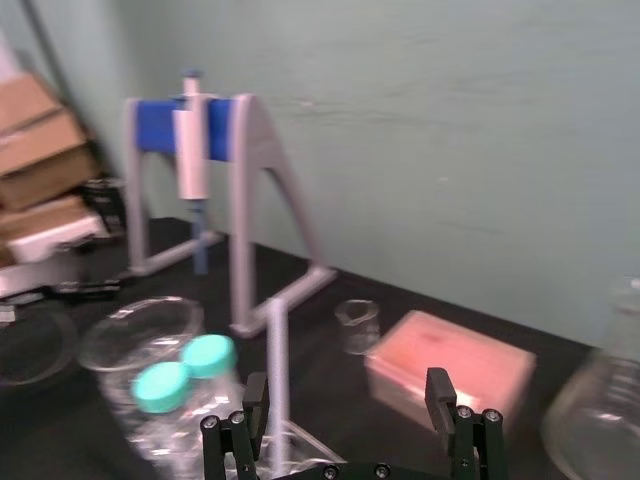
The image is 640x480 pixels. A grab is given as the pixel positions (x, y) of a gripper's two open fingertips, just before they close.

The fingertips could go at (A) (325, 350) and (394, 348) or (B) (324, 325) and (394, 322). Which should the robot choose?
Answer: B

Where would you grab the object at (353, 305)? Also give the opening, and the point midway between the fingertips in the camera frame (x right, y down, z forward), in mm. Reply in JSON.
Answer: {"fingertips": [[332, 334], [385, 329]], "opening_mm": 59, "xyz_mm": [39, 96, 441]}

